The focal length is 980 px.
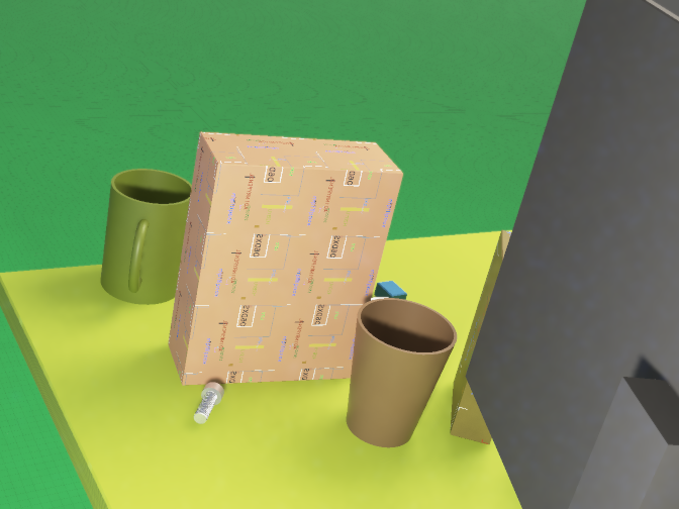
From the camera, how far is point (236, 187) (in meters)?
0.810

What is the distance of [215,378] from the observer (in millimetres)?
903

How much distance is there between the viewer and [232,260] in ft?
2.771

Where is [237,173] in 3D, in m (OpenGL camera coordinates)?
(-0.083, 0.067, -0.804)

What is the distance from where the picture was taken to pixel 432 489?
2.753 ft

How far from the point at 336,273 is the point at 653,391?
16.54 inches

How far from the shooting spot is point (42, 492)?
1.586m

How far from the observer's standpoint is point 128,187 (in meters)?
1.013

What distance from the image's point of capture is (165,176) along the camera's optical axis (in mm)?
1020

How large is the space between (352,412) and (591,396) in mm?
319

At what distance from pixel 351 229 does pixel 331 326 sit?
0.339 feet

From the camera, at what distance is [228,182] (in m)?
0.805

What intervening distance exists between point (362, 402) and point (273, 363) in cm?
10.4

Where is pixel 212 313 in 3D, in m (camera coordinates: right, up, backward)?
(-0.112, -0.052, -0.866)

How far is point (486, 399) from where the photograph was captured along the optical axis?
2.491ft

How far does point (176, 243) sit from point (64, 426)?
231 millimetres

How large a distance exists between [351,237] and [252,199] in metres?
0.104

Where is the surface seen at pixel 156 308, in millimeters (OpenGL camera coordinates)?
(-187, -55, -999)
